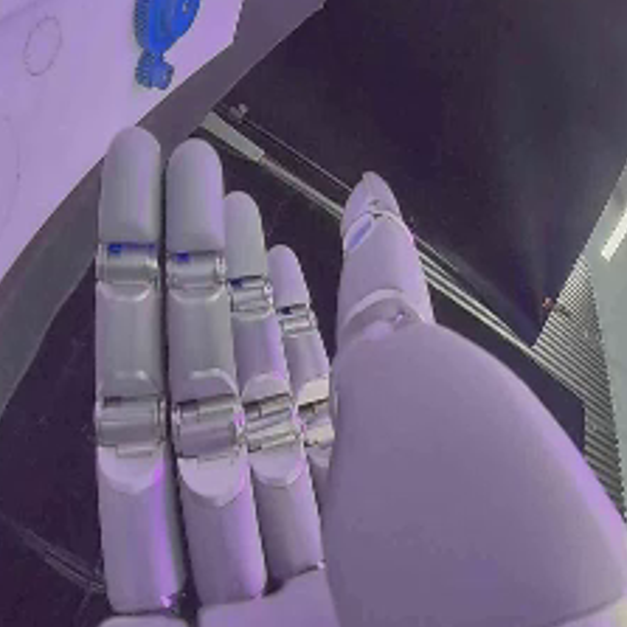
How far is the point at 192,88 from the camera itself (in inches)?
14.50

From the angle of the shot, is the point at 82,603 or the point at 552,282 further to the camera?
the point at 552,282

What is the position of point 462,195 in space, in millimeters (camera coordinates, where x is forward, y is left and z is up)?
(1139, -473, 313)

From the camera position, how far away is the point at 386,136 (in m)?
1.08

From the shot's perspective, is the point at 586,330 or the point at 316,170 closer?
the point at 316,170

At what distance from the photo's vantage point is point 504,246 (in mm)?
1203

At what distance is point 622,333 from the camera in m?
1.66

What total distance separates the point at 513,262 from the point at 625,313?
1.29 meters

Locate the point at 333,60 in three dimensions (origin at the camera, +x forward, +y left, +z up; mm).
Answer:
(1001, -37, 578)

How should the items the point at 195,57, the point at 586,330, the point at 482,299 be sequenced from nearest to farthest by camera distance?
the point at 195,57, the point at 482,299, the point at 586,330

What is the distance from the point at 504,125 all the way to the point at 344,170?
51.9 centimetres

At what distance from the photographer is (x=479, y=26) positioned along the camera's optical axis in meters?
0.91

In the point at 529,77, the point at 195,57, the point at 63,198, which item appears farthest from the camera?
the point at 529,77

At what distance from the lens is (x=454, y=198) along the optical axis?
1.14m

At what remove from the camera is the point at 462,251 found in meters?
1.22

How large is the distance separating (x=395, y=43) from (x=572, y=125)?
630 millimetres

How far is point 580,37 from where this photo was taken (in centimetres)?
87.6

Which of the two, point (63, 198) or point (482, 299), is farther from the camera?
point (482, 299)

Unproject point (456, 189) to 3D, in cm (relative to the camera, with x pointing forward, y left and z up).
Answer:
(113.3, -45.1, 32.5)

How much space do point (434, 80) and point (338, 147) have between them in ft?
1.07

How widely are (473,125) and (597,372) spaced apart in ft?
3.69

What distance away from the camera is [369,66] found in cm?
100.0

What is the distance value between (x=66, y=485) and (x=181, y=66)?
26.32 inches
